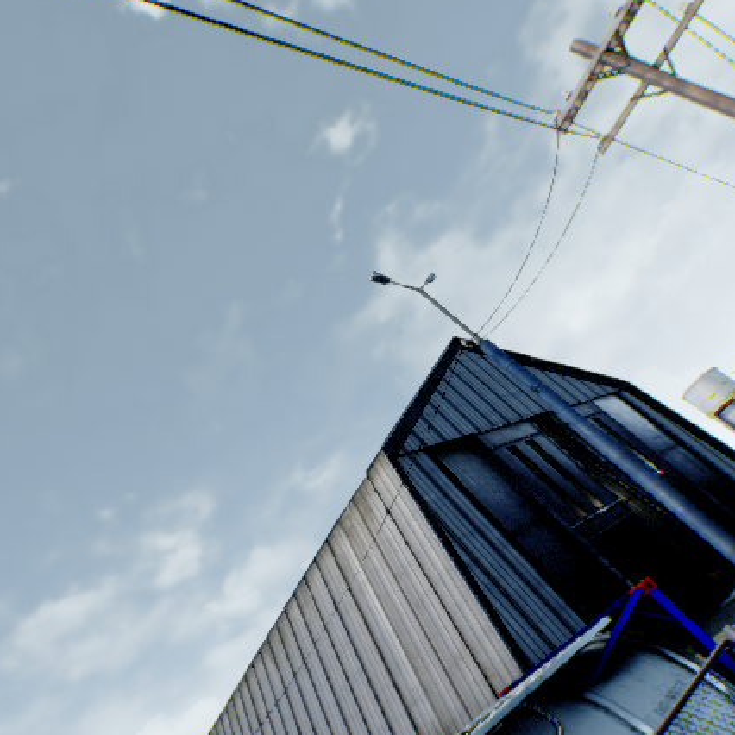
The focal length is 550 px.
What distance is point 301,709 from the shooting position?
81.1ft

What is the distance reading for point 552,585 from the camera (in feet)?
62.5

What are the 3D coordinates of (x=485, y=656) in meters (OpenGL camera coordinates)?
(3.52, -8.78, -16.40)

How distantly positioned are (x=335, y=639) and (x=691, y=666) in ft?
63.6

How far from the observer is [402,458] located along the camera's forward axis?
21.6 meters

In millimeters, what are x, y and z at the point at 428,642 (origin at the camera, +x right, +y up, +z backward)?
(2056, -9436, -18311)

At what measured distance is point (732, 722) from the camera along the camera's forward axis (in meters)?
5.51

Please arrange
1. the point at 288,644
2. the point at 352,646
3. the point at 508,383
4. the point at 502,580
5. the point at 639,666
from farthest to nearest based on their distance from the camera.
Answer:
the point at 508,383
the point at 288,644
the point at 352,646
the point at 502,580
the point at 639,666

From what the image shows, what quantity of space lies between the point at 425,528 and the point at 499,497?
5414 millimetres

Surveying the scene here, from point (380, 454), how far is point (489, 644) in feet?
24.7

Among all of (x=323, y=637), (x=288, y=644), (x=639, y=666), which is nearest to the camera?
(x=639, y=666)

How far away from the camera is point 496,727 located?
17.0ft

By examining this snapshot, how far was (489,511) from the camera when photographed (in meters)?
20.9

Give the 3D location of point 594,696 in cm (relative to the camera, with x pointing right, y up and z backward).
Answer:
(219, -323, -540)

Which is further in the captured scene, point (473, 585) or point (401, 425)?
point (401, 425)

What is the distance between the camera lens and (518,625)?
17118mm

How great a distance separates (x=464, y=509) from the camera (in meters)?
20.7

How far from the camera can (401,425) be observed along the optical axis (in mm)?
23234

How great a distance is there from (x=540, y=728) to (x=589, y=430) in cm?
600

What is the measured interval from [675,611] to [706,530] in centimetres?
294

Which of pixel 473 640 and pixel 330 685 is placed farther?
pixel 330 685

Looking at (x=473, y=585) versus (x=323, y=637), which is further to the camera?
(x=323, y=637)

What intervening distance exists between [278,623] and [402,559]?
11.2m
